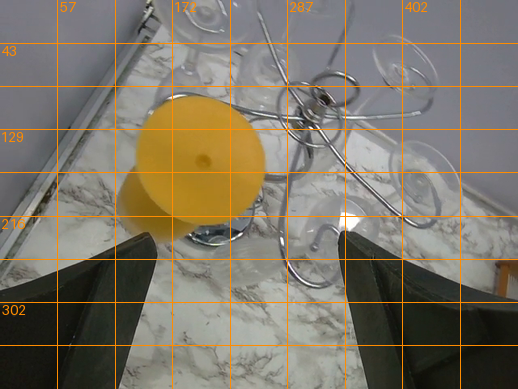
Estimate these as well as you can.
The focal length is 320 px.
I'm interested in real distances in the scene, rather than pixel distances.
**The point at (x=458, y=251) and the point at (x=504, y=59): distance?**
41.5 cm.

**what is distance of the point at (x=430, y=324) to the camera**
7.0 cm.

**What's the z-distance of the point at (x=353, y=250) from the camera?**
12.6 cm.

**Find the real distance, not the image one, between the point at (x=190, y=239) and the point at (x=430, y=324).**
44.1 cm.

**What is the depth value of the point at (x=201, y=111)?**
18.4 cm.

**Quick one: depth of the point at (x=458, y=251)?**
72.1 cm.

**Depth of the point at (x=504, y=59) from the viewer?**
49.2 cm.

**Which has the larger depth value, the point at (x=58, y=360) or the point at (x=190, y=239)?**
The point at (x=190, y=239).

